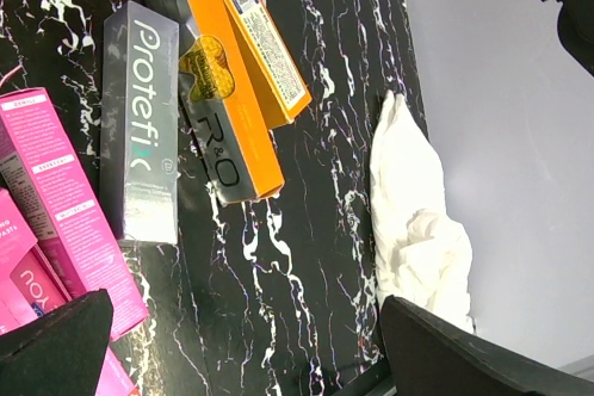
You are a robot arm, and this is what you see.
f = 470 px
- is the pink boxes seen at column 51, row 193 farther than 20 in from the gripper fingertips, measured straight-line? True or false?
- False.
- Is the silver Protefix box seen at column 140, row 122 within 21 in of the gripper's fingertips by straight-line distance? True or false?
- True.
